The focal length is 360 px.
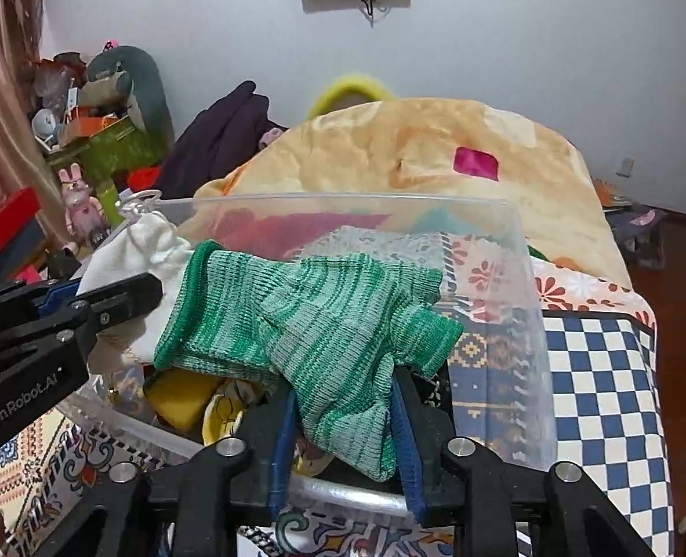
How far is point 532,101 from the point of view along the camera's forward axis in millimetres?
1205

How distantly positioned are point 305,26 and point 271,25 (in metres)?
0.149

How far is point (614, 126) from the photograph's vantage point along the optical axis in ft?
3.754

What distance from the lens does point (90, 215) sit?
2.875ft

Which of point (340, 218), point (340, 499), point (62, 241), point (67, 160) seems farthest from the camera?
point (67, 160)

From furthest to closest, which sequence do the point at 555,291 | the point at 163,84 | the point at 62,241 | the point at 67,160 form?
the point at 163,84 > the point at 67,160 > the point at 62,241 > the point at 555,291

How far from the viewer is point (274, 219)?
8.73 inches

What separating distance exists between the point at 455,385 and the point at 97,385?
9.09 inches

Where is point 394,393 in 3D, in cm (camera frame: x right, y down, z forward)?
(1.5, 3.4, 10.2)

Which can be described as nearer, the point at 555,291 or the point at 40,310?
the point at 40,310

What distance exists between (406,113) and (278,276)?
656 millimetres

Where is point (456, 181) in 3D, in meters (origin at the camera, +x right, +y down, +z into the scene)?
(0.180, -0.156, 0.541)

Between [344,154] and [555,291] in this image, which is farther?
[344,154]

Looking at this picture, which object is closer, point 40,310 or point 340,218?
point 40,310

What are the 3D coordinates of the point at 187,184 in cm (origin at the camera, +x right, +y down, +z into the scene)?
(-35.2, -21.6, 74.3)

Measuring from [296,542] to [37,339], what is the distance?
0.138 m

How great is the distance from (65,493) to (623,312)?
15.92 inches

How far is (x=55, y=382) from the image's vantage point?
0.258 ft

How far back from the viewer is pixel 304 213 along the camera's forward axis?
21.4cm

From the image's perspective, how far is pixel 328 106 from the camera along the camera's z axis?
1391 mm

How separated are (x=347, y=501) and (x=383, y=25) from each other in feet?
4.891

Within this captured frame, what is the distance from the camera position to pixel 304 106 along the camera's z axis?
56.32 inches

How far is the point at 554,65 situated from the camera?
1070 mm
